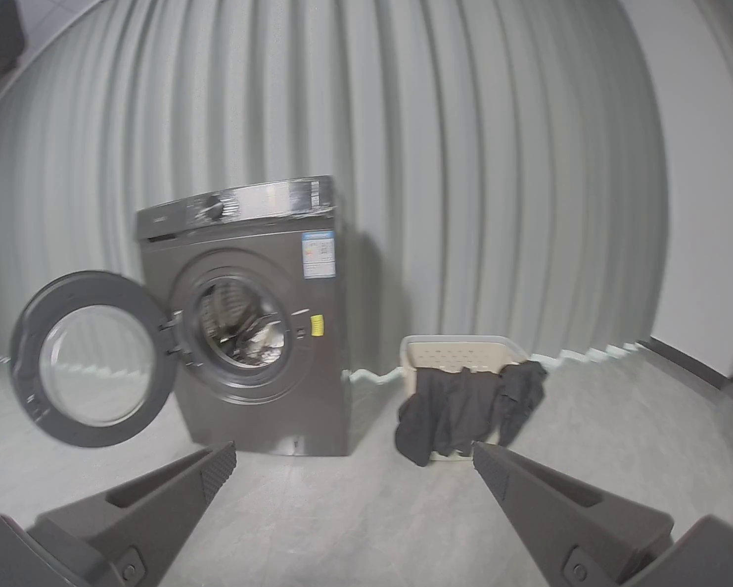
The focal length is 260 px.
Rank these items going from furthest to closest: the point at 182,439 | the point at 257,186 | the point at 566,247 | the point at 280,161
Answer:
the point at 566,247, the point at 280,161, the point at 182,439, the point at 257,186

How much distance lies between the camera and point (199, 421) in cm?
70.7

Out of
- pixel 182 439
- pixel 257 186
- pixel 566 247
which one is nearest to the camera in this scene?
pixel 257 186

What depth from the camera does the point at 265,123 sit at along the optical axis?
103.3cm

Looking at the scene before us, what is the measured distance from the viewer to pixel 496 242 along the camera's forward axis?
1169 millimetres

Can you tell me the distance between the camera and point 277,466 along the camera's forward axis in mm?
703

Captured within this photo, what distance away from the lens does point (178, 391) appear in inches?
26.83

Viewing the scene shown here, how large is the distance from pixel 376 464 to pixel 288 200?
0.810 meters

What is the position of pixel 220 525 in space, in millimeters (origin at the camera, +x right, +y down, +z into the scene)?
(-386, 619, 461)

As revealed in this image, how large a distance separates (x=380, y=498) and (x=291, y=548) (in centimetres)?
27.8

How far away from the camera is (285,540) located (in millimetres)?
452

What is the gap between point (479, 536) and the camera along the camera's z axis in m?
0.453

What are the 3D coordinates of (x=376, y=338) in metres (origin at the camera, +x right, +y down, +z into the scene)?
(0.049, 0.211, 1.211)

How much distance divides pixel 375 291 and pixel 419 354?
38.5cm

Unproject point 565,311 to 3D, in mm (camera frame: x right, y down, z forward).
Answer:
(1103, 79, 1233)

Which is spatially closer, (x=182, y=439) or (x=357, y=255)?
(x=182, y=439)

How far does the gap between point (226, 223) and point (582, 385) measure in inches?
65.16

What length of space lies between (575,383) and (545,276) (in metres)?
0.576

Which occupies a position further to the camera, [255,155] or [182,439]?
[255,155]

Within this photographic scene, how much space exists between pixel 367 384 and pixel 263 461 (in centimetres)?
62.0

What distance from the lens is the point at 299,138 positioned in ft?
3.371

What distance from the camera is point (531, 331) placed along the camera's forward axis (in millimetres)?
1233
